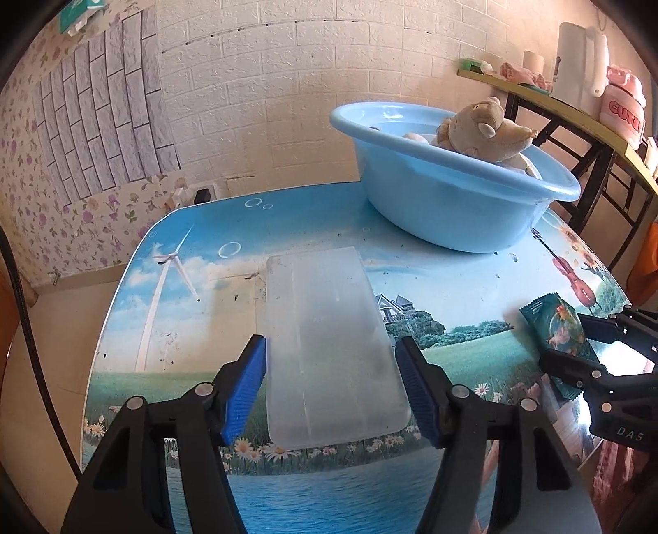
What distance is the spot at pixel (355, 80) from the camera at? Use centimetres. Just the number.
54.8
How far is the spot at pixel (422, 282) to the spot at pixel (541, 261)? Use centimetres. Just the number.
15.6
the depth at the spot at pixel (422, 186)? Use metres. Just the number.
0.156
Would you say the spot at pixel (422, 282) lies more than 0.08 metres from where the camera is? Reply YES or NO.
YES
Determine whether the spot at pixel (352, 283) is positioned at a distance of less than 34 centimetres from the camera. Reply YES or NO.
YES
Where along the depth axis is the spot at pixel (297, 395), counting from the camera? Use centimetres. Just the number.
11.6
